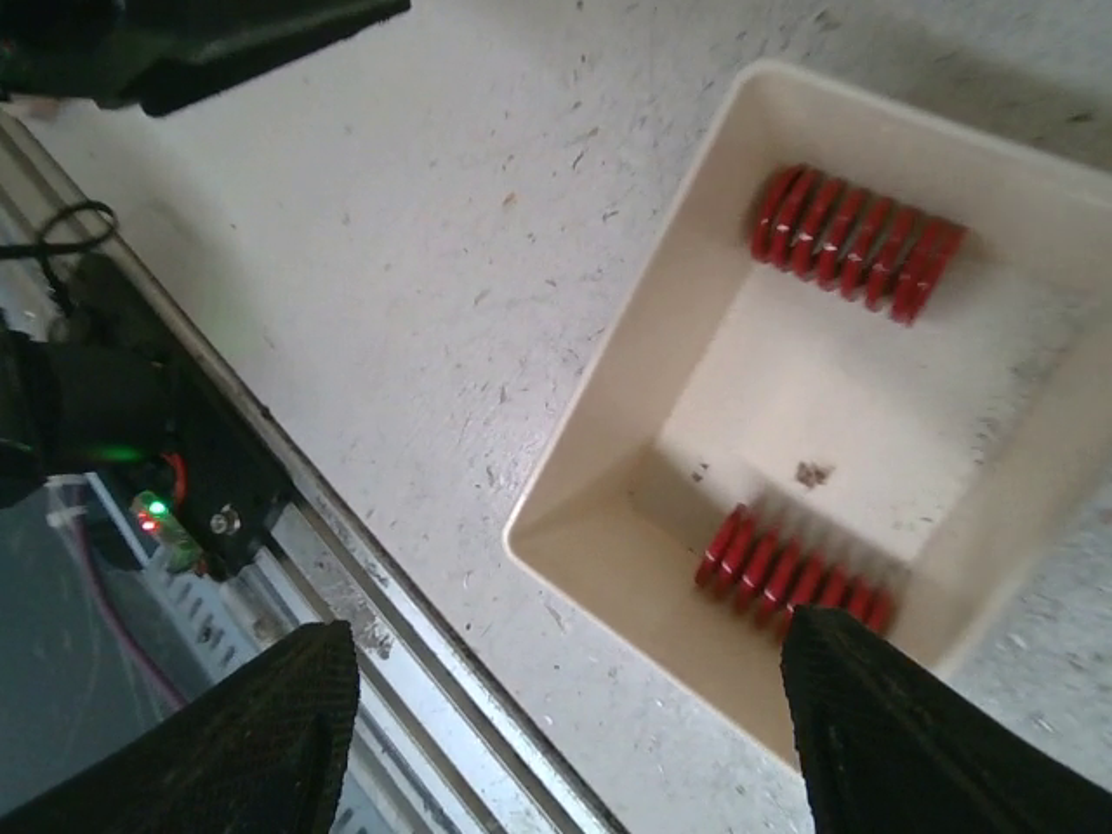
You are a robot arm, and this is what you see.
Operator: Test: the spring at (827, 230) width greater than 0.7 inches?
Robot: Yes
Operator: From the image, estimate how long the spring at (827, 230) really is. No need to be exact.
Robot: It's 2 inches long.
